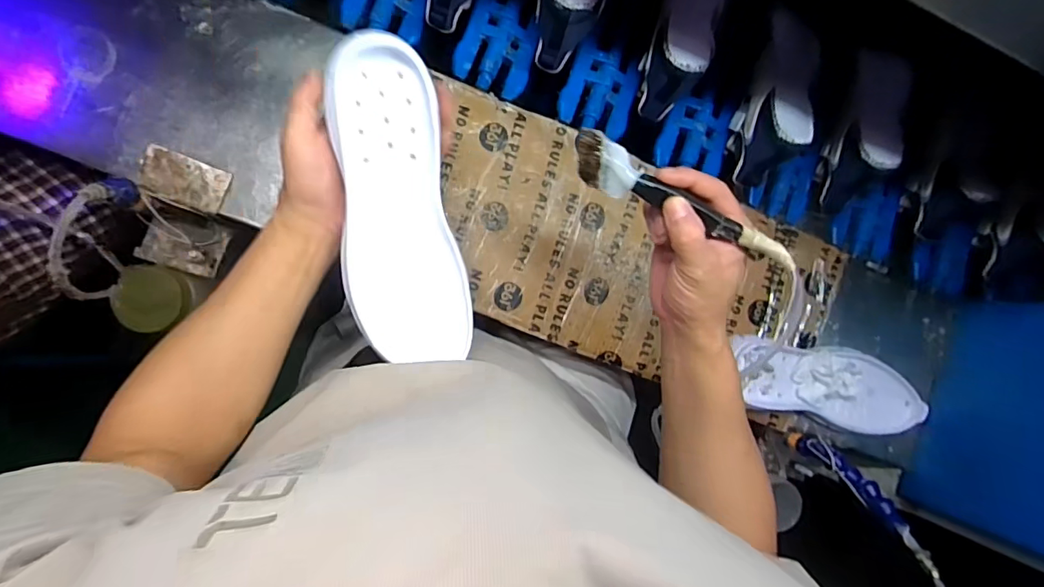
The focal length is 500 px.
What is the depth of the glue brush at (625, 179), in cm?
36.3
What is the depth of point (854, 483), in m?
0.57
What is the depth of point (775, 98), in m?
0.59
